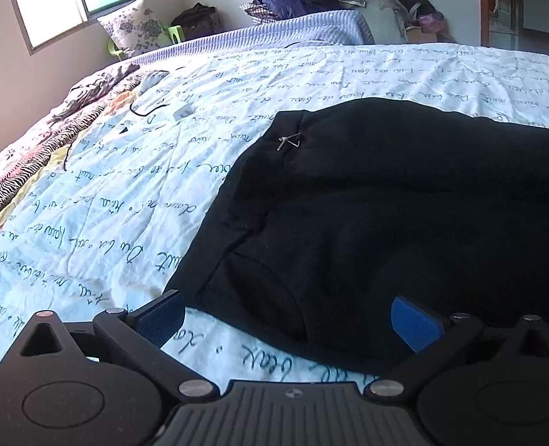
Q1. point column 155, row 270 vs point column 511, row 239, which is further away
Answer in JSON.
A1. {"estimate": "point column 155, row 270"}

Q2. i need the depth for point column 177, row 78
[millimeters] Answer in JSON.
A2. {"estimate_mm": 788}

Q3. How far does point column 542, row 33 lie from the point of view of this shot? [millimeters] Answer in JSON.
A3. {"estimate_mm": 2314}

Q4. Along the viewing direction, how far away is point column 193, row 306? [millimeters] Answer in JSON.
A4. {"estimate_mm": 239}

Q5. Depth to point column 320, row 42, please. [millimeters] Answer in JSON.
A5. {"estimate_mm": 908}

Q6. What depth would a depth sensor at the camera report for point column 227, row 284? [millimeters] Answer in JSON.
A6. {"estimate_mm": 237}

Q7. Calculate the distance from point column 542, row 33 to point column 511, row 239. [millimeters] Answer in JSON.
A7. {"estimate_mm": 4242}

